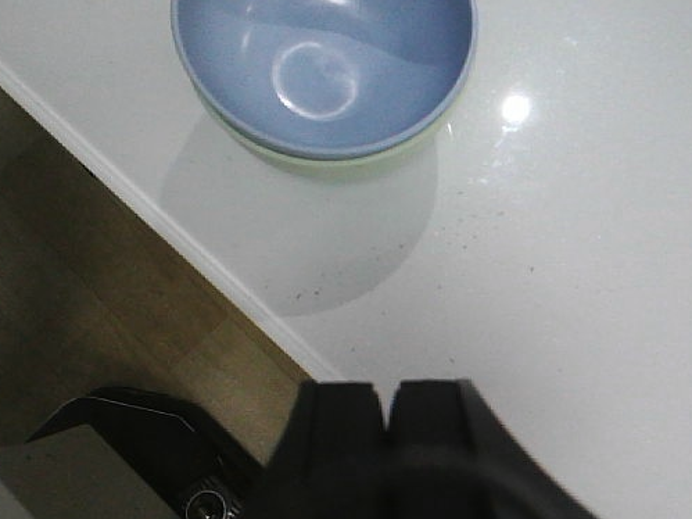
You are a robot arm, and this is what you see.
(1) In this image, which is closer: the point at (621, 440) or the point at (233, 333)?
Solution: the point at (621, 440)
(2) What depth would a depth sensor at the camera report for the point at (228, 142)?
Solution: About 36.6 cm from the camera.
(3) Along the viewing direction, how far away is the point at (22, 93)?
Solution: Close to 38.1 cm.
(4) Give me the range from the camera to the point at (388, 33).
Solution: 35.6 cm from the camera.
